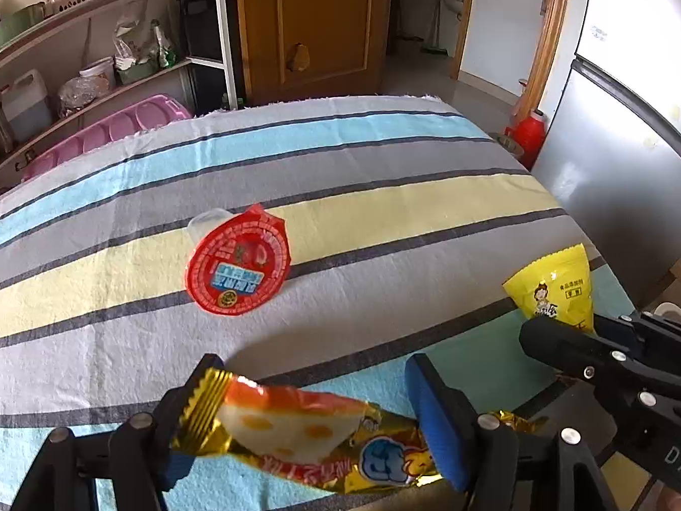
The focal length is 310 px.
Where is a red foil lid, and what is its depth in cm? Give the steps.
Position in the image: (237, 266)
Opposite edges: (192, 297), (285, 235)
Size in the image = sqrt((285 - 192)^2 + (297 - 235)^2) = 112 px
Physical size ≈ 4.5 cm
Depth = focal length * physical size / size in the image = 310 * 4.5 / 112 = 12.5 cm
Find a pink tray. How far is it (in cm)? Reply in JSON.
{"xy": [156, 111], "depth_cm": 70.1}
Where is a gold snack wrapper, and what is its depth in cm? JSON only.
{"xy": [327, 441], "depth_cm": 8.6}
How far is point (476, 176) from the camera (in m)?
0.20
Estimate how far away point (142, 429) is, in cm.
6.7
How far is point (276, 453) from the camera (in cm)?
8.4
